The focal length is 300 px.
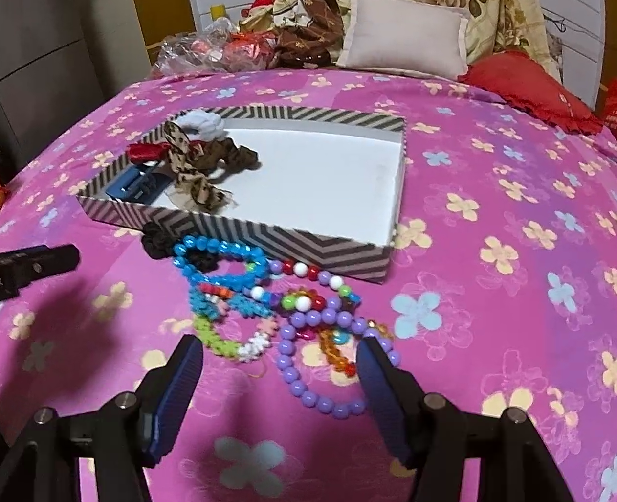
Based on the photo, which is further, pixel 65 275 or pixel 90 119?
pixel 90 119

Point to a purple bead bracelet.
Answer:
(319, 358)

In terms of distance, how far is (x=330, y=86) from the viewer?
534 mm

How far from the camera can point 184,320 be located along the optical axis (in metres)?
0.193

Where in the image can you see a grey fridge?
[21, 60]

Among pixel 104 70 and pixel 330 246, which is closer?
pixel 330 246

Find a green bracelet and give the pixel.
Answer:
[224,345]

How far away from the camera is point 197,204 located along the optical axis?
0.910 ft

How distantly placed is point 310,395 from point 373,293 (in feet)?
0.275

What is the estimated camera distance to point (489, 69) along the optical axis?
23.43 inches

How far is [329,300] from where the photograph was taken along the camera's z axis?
0.178 meters

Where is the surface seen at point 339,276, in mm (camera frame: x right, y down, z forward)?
(21, 17, 205)

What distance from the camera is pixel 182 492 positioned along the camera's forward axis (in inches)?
4.42

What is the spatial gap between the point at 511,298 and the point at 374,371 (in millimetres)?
162

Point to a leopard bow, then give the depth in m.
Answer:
[192,182], 0.261 m

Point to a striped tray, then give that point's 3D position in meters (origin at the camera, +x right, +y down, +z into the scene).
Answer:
(290, 241), at (-0.012, -0.006, 0.202)

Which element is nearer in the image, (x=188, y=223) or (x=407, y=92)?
(x=188, y=223)

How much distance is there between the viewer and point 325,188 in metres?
0.287

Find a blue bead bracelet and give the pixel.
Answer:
(219,261)

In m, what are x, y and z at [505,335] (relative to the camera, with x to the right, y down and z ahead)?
(0.139, 0.056, 0.169)

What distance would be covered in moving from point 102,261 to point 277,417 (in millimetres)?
221

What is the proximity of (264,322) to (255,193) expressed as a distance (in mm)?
149

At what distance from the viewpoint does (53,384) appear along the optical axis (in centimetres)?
15.0
